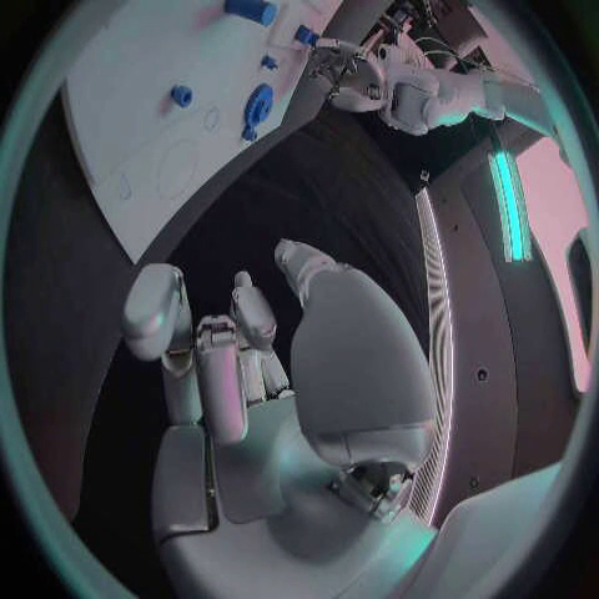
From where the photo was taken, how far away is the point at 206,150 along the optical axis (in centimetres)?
17.1

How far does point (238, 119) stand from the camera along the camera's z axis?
0.18 metres

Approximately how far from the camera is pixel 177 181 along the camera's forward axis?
0.16m

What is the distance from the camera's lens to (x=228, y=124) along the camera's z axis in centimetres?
17.3

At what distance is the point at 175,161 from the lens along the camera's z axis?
0.13 meters

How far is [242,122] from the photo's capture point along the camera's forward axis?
198 mm

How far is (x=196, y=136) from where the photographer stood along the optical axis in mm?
138

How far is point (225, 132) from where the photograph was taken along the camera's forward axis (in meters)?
0.18

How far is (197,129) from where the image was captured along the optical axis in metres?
0.13
